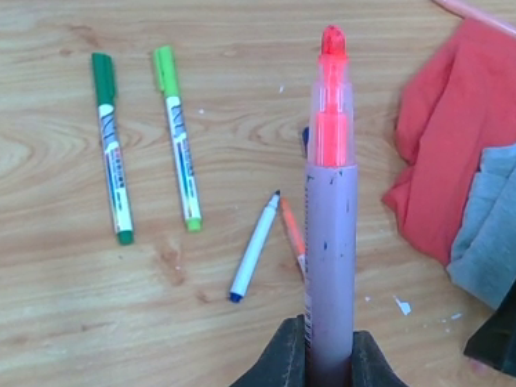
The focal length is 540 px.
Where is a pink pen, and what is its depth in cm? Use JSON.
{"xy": [331, 172], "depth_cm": 10.6}
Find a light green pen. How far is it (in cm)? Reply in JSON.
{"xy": [163, 58], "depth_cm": 38.8}
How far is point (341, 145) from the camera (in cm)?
10.5
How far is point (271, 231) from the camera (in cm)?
38.7
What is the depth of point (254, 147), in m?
0.400
